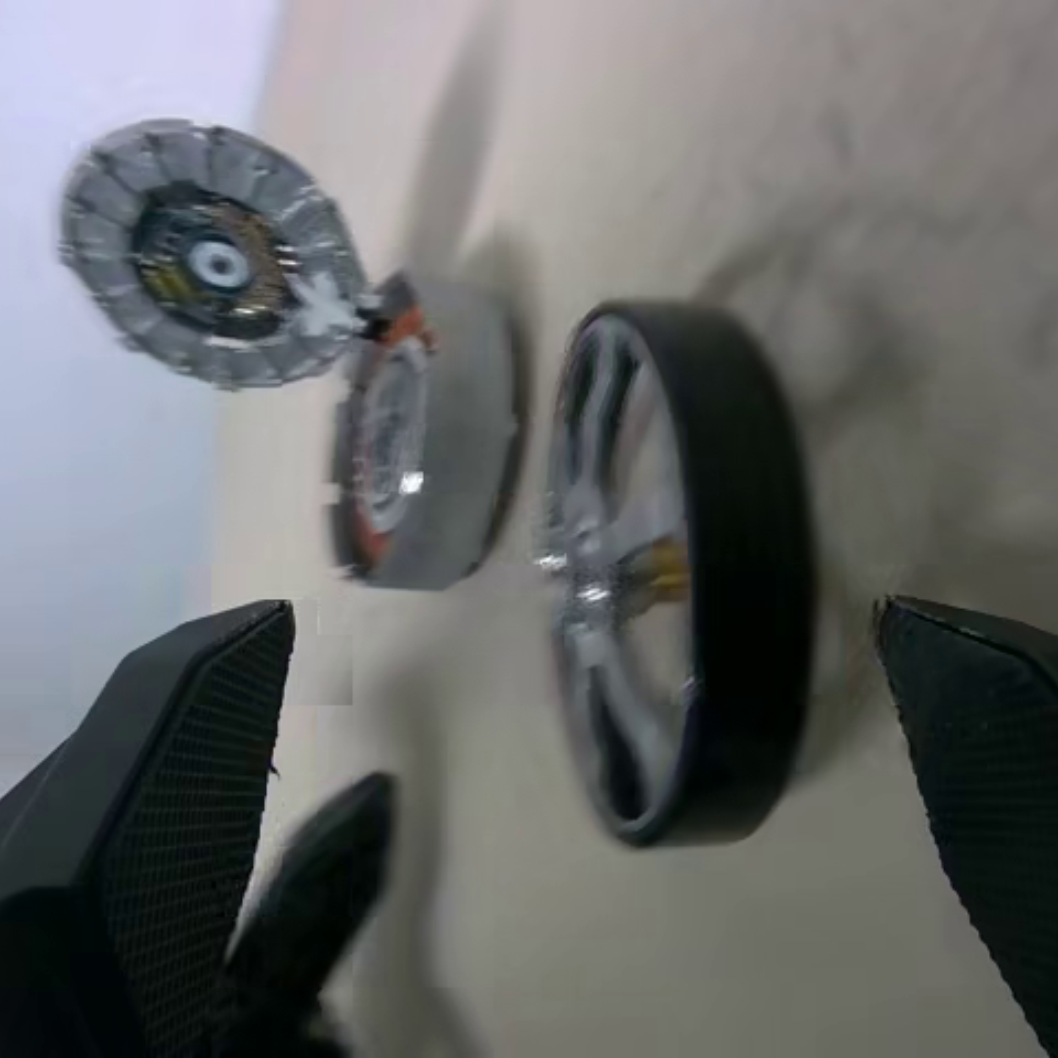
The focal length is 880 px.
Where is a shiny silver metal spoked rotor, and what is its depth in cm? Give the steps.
Position in the image: (613, 556)
Opposite edges: (598, 318), (632, 828)
Size in pixels = sqrt((632 - 598)**2 + (828 - 318)**2) = 511 px
Real size ~ 7.7 cm
Distance = focal length * real size / size in pixels = 880 * 7.7 / 511 = 13.3 cm
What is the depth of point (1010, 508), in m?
0.11
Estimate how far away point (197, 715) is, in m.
0.07
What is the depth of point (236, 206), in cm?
25.6
